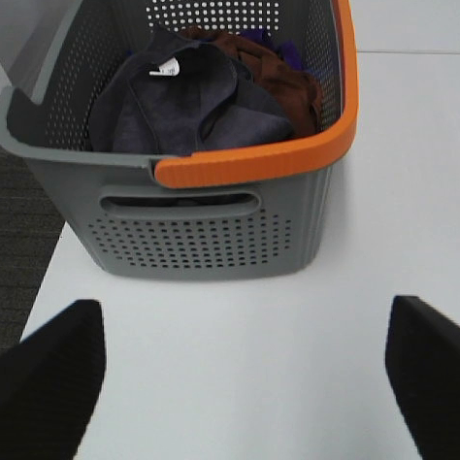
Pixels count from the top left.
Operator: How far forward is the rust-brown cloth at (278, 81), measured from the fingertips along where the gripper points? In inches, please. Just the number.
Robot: 17.4
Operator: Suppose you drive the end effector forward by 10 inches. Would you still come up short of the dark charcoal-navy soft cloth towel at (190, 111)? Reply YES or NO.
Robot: YES
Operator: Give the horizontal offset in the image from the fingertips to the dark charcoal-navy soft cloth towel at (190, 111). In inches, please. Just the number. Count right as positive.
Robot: -2.1
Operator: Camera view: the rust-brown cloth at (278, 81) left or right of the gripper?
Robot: right
